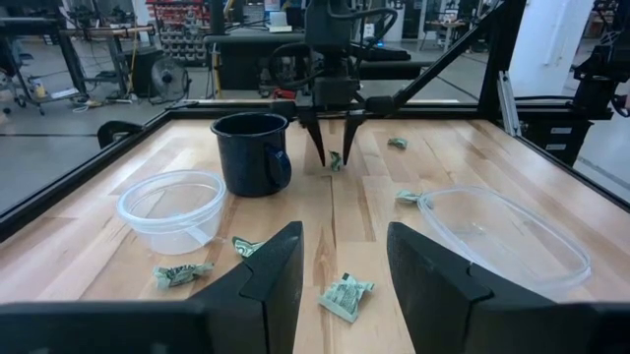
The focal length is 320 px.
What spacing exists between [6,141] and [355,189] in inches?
130.43

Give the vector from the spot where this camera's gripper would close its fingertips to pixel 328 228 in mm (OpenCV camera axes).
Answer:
(2, 39, 270)

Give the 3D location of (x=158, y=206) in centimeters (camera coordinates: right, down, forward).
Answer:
(-20.0, 3.4, 39.9)

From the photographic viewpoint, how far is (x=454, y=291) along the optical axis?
2.53 inches

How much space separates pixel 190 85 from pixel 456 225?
366.4cm

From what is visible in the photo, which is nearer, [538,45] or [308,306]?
[308,306]

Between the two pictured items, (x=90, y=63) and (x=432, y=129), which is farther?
(x=90, y=63)

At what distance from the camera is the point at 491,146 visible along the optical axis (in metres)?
0.59

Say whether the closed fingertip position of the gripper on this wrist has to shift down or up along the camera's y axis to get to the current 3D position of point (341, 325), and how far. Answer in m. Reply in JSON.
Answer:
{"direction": "down", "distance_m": 0.103}

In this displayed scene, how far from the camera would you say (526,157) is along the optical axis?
1.803 ft

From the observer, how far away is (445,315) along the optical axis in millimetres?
68

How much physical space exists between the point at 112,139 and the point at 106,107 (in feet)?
10.55

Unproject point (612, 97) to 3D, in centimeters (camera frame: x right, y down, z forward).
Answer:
(68.2, -19.0, 73.0)

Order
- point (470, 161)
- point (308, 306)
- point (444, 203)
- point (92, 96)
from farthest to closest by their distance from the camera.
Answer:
point (92, 96)
point (470, 161)
point (444, 203)
point (308, 306)

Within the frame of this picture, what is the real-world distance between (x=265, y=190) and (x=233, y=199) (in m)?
0.04

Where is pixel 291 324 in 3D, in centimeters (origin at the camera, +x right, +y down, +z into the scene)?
(-0.7, 3.9, 8.4)

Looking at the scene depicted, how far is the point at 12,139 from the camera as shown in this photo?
257.7cm

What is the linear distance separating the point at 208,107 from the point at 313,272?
0.59 m

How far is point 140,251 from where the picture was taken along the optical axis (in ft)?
1.13

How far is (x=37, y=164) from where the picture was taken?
7.244 ft

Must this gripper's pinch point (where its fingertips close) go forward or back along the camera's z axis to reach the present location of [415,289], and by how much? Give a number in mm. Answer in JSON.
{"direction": "back", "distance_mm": 27}

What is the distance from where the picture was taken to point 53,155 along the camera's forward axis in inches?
91.47

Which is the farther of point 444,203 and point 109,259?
point 444,203

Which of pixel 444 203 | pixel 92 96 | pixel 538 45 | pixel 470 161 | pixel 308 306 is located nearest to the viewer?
pixel 308 306

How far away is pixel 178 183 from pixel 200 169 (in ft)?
0.30

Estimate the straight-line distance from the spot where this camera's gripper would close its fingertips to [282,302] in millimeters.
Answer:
44

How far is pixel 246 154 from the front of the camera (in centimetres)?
38.9
